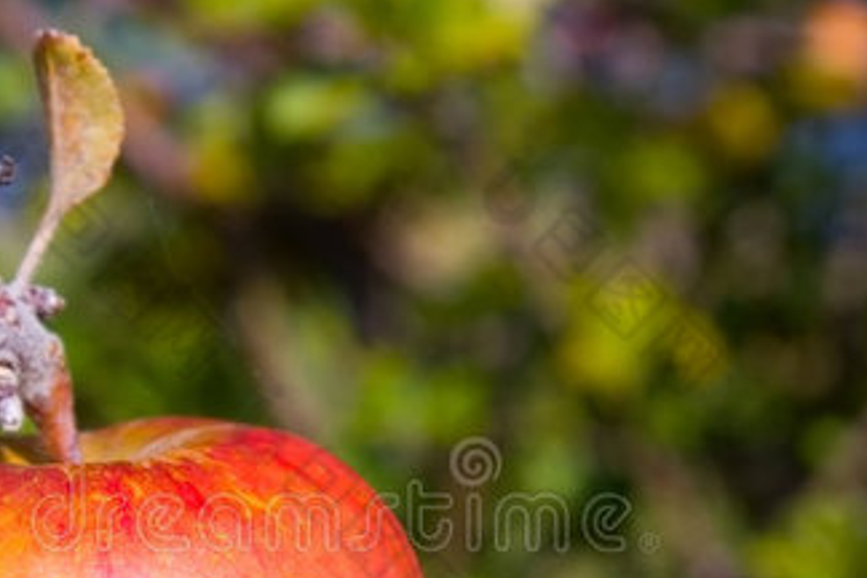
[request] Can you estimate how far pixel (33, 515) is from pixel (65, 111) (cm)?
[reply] 4.5 centimetres
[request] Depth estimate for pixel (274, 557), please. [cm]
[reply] 25.2 centimetres
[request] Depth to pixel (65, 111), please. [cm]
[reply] 26.2 centimetres
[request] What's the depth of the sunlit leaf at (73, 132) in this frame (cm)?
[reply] 26.3 centimetres
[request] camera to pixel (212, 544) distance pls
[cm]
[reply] 25.2 centimetres
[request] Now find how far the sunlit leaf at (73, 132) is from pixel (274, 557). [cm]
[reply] 5.2 centimetres
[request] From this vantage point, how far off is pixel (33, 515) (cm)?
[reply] 25.0 centimetres
